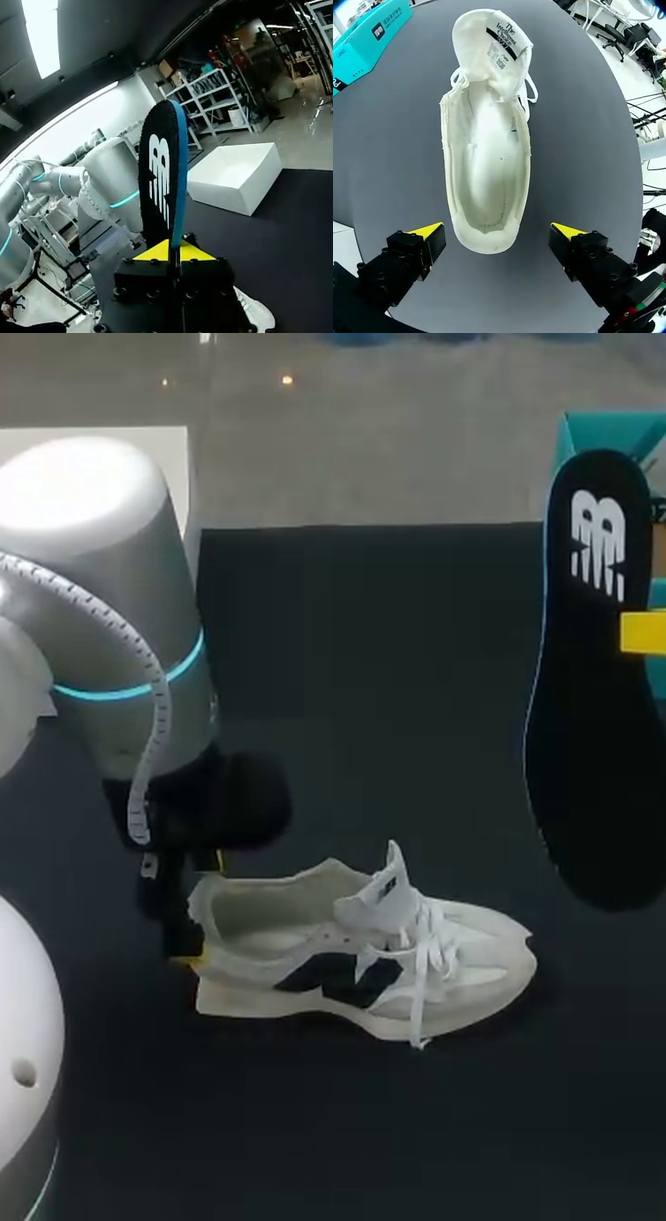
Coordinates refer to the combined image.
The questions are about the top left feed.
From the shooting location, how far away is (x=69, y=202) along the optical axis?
157.71 inches

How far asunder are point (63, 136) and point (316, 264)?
16.537 ft

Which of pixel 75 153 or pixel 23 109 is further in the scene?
pixel 23 109

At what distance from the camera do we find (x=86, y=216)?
1736mm

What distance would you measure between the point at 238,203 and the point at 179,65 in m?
4.03

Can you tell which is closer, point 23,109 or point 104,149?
point 104,149

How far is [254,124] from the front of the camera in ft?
10.44

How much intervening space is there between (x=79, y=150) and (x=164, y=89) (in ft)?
13.67

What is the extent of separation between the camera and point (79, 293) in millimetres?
1477

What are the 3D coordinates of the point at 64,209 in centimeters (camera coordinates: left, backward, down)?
(246.2, -387.4, 101.0)

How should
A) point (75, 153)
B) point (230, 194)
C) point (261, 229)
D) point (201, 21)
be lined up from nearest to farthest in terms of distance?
point (261, 229)
point (230, 194)
point (75, 153)
point (201, 21)

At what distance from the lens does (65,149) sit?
4.24m

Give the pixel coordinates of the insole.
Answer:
(162,176)

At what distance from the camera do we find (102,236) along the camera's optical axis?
1.20 metres

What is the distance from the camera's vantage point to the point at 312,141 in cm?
197.0

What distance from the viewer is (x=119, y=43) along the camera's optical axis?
154.32 inches

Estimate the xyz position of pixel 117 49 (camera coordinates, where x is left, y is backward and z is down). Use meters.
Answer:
(1.347, -4.201, -3.164)

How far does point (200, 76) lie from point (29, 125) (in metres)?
4.29
